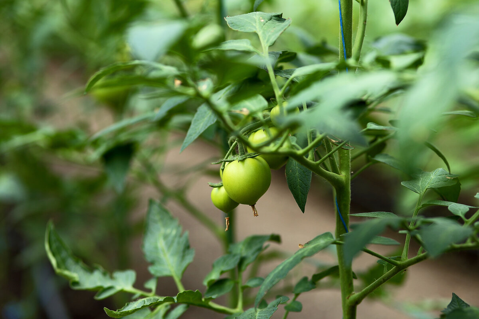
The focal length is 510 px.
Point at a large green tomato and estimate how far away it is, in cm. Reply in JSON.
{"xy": [246, 180], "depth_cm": 45.9}
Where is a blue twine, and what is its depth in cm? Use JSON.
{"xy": [341, 216], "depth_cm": 50.7}
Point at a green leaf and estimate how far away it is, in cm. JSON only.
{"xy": [339, 103], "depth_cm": 31.8}
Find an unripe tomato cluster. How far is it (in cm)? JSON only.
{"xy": [249, 172], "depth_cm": 45.9}
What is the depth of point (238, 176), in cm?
46.0
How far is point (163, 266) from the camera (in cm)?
59.2
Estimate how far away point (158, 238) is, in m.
0.62
